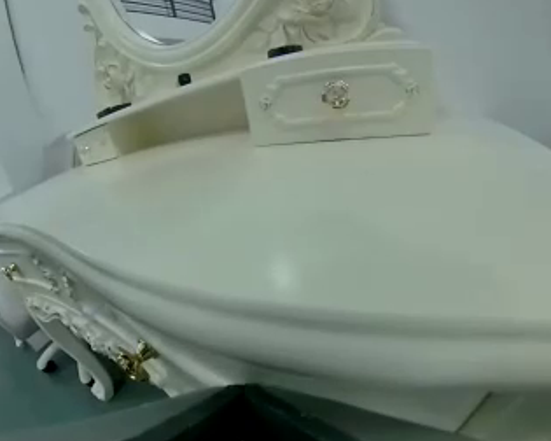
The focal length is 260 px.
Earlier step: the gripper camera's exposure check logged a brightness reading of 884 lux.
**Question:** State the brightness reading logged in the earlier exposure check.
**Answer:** The logged brightness reading was 884 lux.

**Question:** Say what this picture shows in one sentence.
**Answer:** A cream-coloured, ornate dressing table with a mirror and small drawers stands against a pale wall, its top surface empty.

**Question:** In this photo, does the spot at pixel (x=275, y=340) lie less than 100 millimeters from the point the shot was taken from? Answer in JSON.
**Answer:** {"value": true}

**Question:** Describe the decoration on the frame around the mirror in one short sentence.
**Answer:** The frame has raised, carved floral ornament.

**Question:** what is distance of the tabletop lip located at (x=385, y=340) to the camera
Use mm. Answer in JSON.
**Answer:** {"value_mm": 54}

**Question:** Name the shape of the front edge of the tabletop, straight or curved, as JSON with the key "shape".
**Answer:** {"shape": "curved"}

